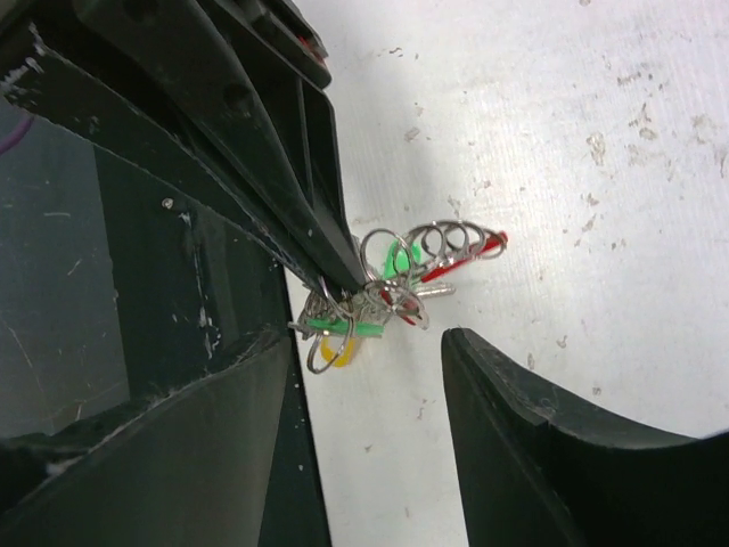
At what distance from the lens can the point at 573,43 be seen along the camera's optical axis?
0.327 m

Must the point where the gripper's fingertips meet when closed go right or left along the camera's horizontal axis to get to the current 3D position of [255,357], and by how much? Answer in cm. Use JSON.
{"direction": "left", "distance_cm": 2.4}

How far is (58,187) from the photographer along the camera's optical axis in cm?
39.8

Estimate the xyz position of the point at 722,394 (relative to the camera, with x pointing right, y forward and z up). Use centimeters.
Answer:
(22.4, 30.3, -7.6)

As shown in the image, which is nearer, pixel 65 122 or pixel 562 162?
pixel 65 122

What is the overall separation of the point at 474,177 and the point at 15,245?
0.369 meters

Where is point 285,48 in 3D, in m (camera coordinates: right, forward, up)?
(-0.027, 0.171, 0.078)

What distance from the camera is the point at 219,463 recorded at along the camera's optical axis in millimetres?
88

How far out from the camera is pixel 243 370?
0.104 m

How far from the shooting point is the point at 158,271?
378 mm

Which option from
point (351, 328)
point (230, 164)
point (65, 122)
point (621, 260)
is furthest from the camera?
point (621, 260)

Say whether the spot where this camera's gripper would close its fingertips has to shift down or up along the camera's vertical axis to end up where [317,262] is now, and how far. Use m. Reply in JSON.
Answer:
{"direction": "up", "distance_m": 0.022}

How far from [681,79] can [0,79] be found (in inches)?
14.20

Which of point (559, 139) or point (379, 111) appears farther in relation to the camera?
point (379, 111)

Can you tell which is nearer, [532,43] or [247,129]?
[247,129]

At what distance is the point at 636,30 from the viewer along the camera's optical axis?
32.0 centimetres

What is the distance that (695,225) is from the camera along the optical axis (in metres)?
0.309

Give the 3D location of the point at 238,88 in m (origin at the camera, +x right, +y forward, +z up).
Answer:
(-0.035, 0.137, 0.051)

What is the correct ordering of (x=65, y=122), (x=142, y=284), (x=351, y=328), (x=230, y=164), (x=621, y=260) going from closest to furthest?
(x=65, y=122) < (x=230, y=164) < (x=351, y=328) < (x=621, y=260) < (x=142, y=284)

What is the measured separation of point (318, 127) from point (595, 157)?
0.214 metres

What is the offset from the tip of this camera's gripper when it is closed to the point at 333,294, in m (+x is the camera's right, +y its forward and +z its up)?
(-0.011, 0.032, 0.010)

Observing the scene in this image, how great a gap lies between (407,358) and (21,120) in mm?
368

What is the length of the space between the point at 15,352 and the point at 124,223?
0.141 m

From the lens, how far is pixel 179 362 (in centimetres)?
37.2

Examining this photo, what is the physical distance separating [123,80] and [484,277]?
0.253 meters

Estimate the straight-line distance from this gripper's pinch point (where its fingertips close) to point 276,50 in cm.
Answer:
10.0

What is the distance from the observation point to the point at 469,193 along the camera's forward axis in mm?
337
